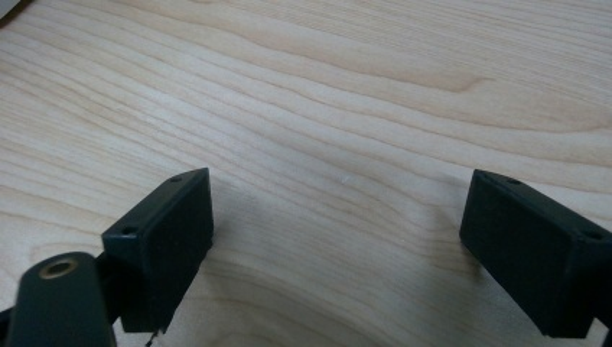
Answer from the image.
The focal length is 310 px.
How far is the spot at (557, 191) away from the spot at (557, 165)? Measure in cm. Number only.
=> 1
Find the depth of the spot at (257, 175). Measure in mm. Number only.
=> 113
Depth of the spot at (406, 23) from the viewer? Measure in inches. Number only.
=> 6
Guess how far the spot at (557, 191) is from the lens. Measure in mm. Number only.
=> 110
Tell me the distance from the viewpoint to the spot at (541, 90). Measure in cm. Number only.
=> 13
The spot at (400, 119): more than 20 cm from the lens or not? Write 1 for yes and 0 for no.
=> 0
